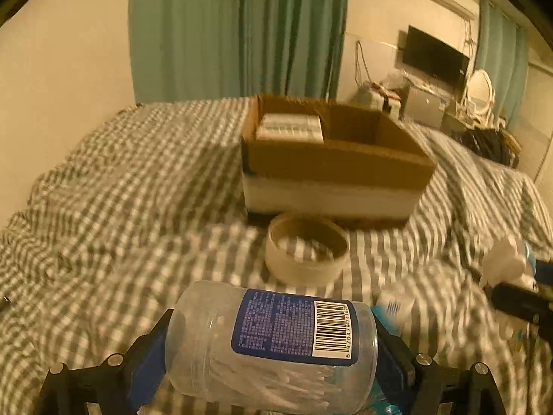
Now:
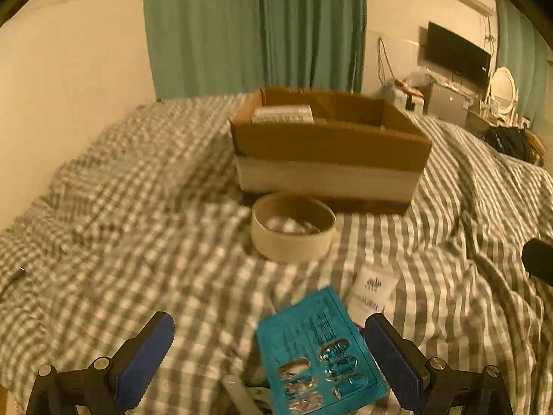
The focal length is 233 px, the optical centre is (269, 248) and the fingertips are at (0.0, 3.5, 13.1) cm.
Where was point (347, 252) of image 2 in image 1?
[361, 274]
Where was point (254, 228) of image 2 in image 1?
[269, 253]
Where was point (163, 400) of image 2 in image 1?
out of view
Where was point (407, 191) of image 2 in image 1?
[408, 208]
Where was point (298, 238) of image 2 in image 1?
[320, 266]
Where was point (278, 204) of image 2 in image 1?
[290, 225]
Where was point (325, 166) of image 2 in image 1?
[333, 186]
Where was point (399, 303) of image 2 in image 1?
[414, 323]
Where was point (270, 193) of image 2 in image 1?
[279, 214]
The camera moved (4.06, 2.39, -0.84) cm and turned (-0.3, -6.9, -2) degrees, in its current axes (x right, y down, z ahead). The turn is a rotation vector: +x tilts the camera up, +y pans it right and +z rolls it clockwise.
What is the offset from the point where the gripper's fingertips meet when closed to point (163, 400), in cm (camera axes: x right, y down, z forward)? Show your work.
In image 1: out of view, so can't triangulate
Depth ≈ 13.8 cm
Right of the camera ≈ -8.2 cm
Down from the camera ≈ 11.7 cm
From the fingertips = (right, down, depth) - fingertips = (-8.2, 11.7, 13.8) - (0.0, 3.5, 13.1) = (-8.2, 8.2, 0.7) cm
Between the fingers? no
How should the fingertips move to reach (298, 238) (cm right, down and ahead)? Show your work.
In image 1: (320, 266)
Lens distortion: small
Without the rotation = (320, 266) rotated by (0.3, 6.9, 2) degrees = (350, 268)
Parallax in x = 350 - 298 = 52 px
Pixels from centre = 350 - 269 = 81 px
Depth = (focal length · move right - pixels from centre · move ahead) / parallax = (233 · 4.06 - 81 · (-0.84)) / 52 = (945.98 - (-68.04)) / 52 = 1014.02 / 52 = 19.5 cm
Right of the camera = (x - centre x) · depth / focal length = (298 - 269) · 19.5 / 233 = 2.4 cm
Down from the camera = (y - centre y) · depth / focal length = (238 - 248) · 19.5 / 233 = -0.8 cm
From the fingertips = (right, down, depth) - fingertips = (2.4, -0.8, 19.5) - (0.0, 3.5, 13.1) = (2.4, -4.3, 6.4) cm
Between the fingers? no
